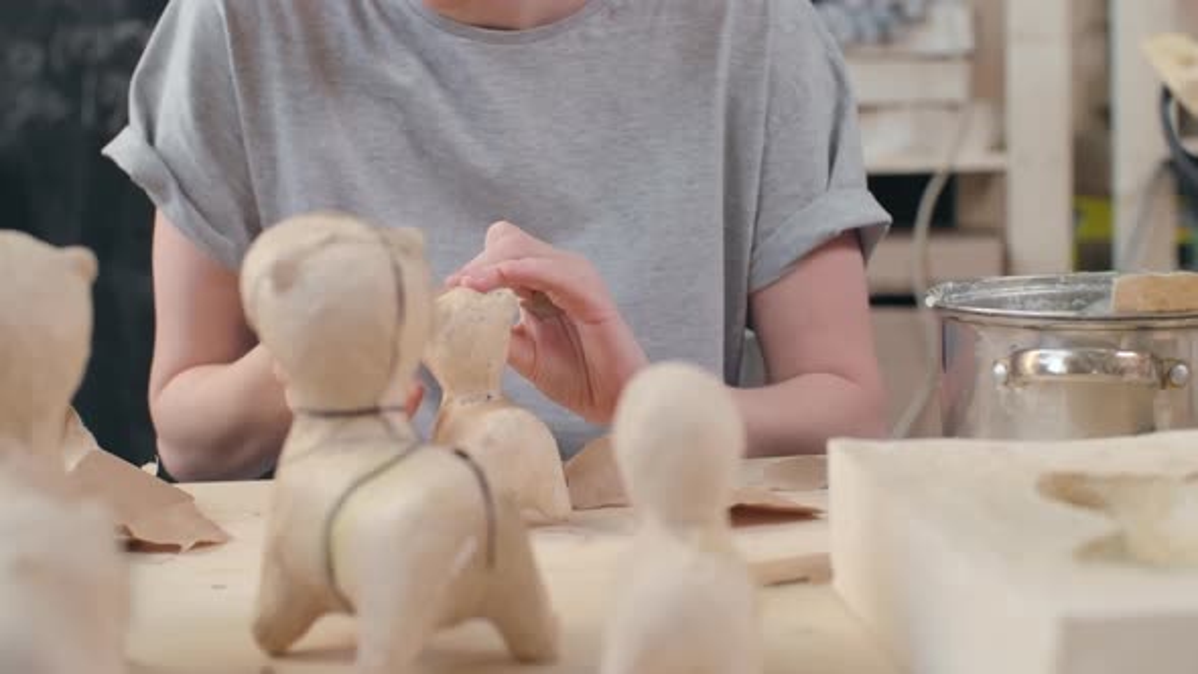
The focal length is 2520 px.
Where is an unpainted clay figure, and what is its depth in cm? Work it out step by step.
Pixel: (488, 405)
Edges: (445, 293), (543, 522)
Apparent size = sqrt((543 - 445)**2 + (522 - 293)**2) = 249 px
True size ~ 15.5 cm
Depth = focal length * true size / apparent size = 2520 * 15.5 / 249 = 156.9 cm
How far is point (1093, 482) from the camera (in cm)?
141.6
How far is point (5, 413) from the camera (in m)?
1.321
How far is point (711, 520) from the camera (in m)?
1.256
